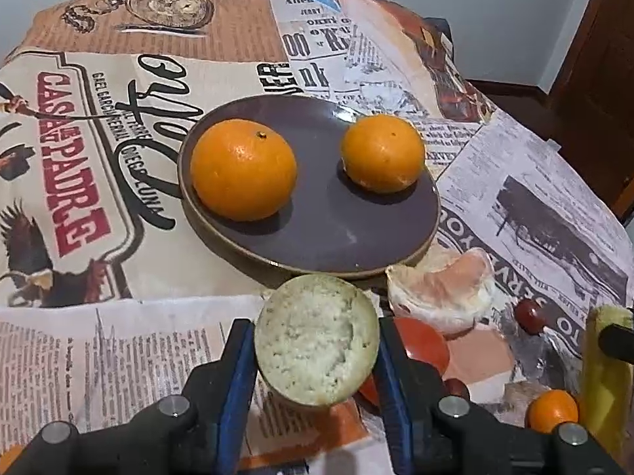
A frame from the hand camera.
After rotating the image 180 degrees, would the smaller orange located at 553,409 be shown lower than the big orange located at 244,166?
no
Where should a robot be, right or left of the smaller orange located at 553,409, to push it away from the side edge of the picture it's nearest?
right
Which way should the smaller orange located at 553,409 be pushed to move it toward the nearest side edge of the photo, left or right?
right
